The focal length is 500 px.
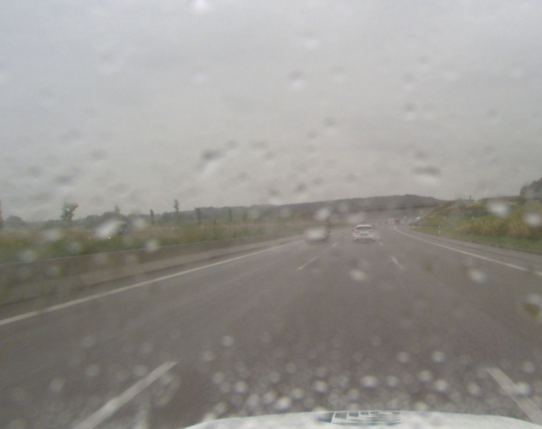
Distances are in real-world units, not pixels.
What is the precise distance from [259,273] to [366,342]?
32.2 ft

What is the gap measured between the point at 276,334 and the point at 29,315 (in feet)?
16.4

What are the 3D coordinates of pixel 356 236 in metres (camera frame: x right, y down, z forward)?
(6.70, 1.61, 36.90)

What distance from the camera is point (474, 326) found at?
6.78 m

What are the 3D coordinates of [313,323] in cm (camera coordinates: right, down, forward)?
(71, 165, 768)

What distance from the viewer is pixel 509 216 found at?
3969cm

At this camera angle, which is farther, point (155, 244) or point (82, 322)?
point (155, 244)

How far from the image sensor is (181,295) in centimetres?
1148

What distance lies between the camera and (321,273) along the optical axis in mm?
15387

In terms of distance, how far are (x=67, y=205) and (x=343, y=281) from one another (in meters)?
51.1

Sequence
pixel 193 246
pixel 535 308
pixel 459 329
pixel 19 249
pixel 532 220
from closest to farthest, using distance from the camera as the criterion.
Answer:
pixel 459 329
pixel 535 308
pixel 19 249
pixel 193 246
pixel 532 220

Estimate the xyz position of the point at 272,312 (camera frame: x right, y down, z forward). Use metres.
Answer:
(0.11, 1.66, 8.64)

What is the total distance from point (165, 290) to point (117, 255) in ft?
13.4

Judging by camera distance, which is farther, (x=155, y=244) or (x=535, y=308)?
(x=155, y=244)

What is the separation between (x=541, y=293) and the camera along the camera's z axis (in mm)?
9654

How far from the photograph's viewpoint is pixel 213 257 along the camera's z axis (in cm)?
2409

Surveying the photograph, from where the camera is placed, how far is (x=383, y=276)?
46.0 feet

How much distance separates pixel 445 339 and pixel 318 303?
3.78 meters

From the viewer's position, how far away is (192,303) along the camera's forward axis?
10126 millimetres

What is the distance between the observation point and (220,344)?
6.50m

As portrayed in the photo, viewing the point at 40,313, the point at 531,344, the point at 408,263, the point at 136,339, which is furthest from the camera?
the point at 408,263

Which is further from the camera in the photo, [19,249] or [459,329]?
[19,249]

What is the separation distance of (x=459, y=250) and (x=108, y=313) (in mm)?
20685
